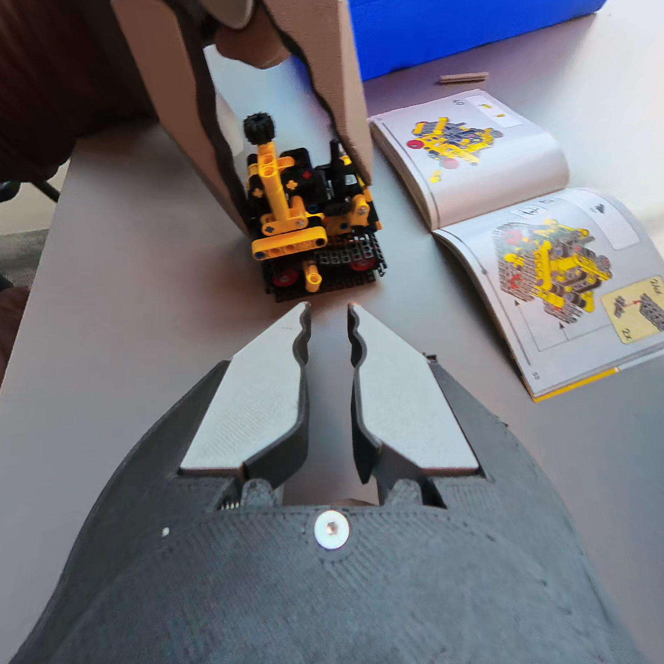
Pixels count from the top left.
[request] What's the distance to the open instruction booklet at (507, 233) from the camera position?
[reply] About 0.172 m
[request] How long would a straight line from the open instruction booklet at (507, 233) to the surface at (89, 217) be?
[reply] About 0.290 m
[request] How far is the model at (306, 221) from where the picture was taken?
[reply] About 0.145 m
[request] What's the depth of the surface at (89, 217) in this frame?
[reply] About 0.214 m
